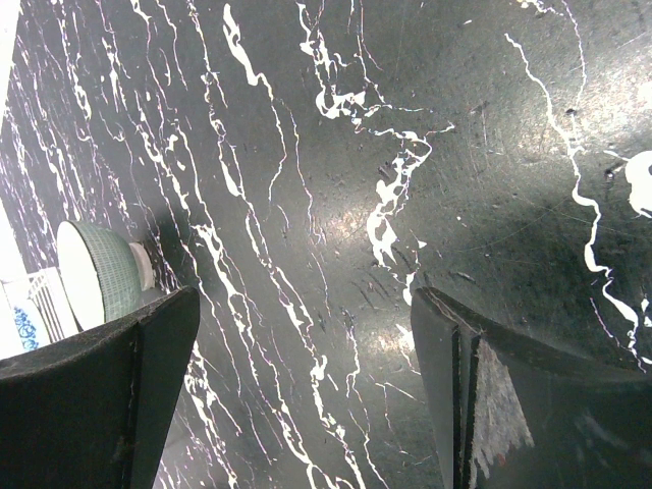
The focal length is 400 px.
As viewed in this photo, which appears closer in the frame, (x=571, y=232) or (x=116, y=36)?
(x=571, y=232)

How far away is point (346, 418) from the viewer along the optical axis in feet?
0.80

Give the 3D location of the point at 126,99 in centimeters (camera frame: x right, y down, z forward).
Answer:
(-17.6, -13.1, 34.9)

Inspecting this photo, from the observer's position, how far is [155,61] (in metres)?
0.30

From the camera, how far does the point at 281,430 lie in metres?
0.30

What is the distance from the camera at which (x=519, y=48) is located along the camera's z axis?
14.0 centimetres

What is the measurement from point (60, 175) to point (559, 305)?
58.7cm

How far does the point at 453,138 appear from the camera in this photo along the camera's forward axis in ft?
0.54

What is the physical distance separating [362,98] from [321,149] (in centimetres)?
3.6

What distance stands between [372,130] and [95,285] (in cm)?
26.1

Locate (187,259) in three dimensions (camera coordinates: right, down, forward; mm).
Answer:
(-117, 9, 336)

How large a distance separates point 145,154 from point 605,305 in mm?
345

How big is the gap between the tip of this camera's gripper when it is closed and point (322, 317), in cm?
9.4

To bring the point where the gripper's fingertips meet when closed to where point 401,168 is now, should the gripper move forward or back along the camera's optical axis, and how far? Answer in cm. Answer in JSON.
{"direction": "forward", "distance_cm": 3.3}

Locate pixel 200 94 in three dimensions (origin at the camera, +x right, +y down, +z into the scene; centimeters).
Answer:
(-8.7, -10.6, 27.3)

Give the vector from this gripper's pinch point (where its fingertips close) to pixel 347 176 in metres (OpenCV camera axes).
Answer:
(0.019, -0.053, 0.055)

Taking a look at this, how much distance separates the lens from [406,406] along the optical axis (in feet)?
0.69

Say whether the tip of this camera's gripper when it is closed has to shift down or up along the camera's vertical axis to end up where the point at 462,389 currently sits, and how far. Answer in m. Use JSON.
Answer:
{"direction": "down", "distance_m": 0.019}

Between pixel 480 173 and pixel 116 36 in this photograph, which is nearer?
pixel 480 173

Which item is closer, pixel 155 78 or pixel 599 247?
pixel 599 247

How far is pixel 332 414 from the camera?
10.01 inches

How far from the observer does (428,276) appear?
18.5 cm

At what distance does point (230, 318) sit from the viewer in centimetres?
31.1

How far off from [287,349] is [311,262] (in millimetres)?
72

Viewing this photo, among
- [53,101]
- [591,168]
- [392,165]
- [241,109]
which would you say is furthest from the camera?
[53,101]

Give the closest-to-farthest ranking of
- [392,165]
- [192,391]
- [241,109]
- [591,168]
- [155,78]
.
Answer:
[591,168]
[392,165]
[241,109]
[155,78]
[192,391]

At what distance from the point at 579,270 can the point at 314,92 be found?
0.479 feet
